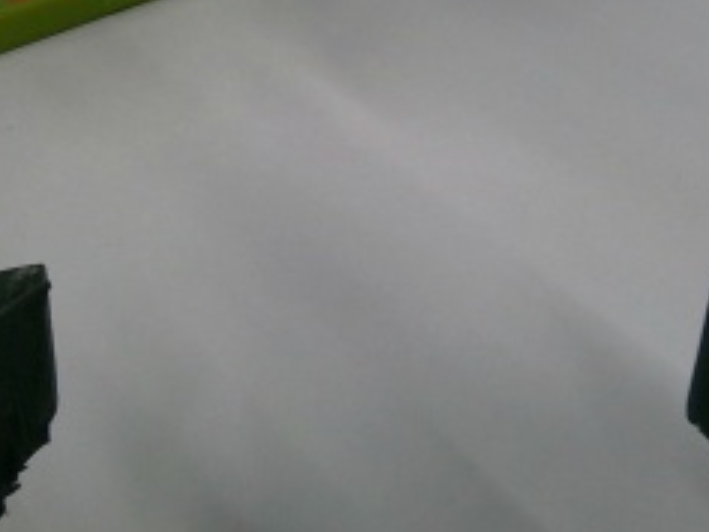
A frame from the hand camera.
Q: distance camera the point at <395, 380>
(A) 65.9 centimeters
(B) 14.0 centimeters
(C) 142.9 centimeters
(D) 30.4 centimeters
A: B
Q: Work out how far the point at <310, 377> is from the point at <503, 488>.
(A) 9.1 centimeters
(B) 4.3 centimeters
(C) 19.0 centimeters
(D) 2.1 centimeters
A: B
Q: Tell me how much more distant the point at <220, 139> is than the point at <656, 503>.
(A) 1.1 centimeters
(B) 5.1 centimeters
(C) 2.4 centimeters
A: B
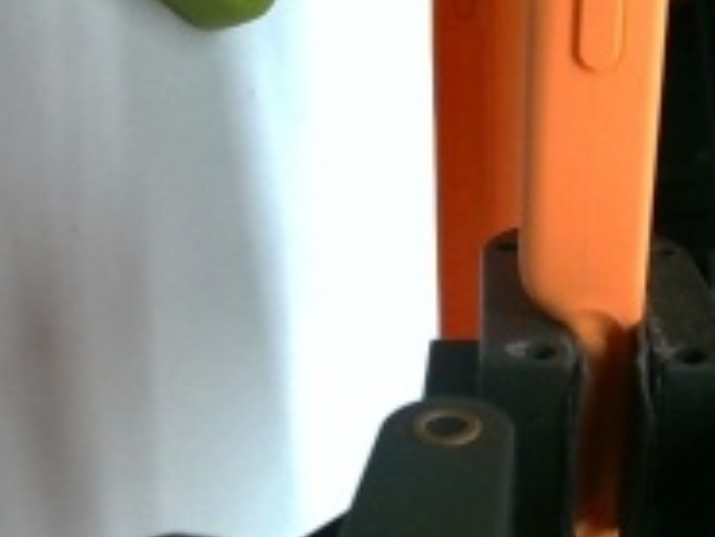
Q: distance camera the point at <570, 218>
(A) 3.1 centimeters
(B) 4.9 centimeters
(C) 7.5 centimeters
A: C
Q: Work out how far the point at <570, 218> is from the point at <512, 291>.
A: 1.3 centimeters
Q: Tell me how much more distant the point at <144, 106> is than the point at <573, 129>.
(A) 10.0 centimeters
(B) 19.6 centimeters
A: A
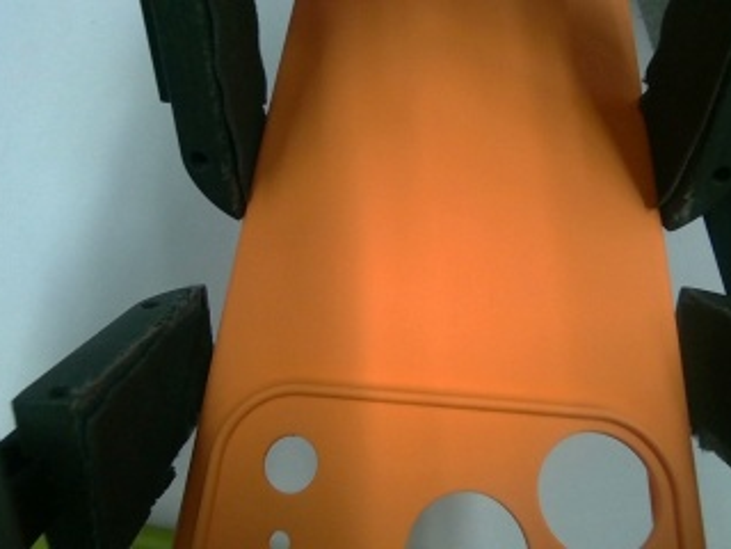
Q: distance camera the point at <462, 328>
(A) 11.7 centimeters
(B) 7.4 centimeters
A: B
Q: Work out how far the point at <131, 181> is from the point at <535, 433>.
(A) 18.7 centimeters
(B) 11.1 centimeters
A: A
